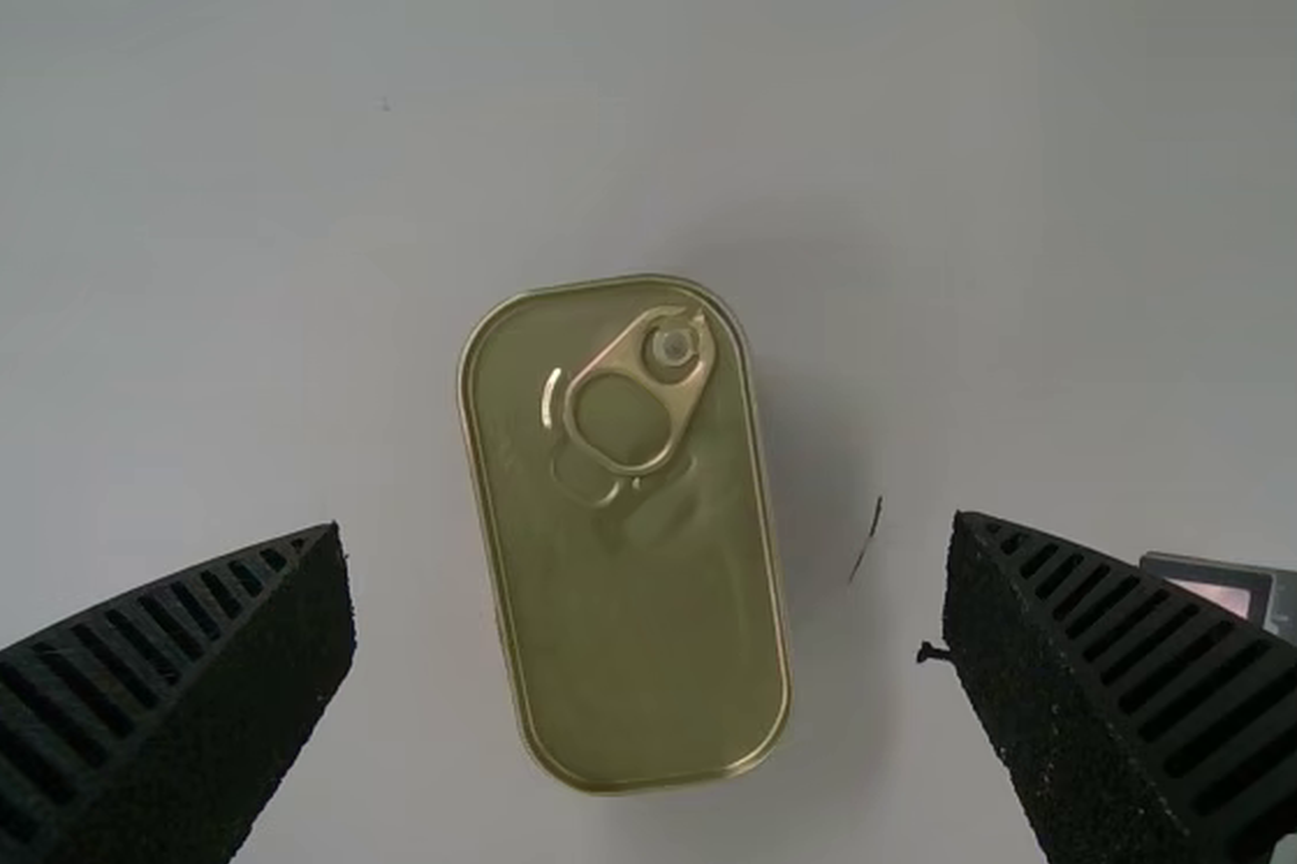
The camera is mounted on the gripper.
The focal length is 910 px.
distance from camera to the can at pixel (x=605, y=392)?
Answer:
17.9 cm or so.
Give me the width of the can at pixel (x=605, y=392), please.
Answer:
Best guess: 5.7 cm.
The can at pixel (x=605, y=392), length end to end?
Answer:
It measures roughly 10.2 cm.
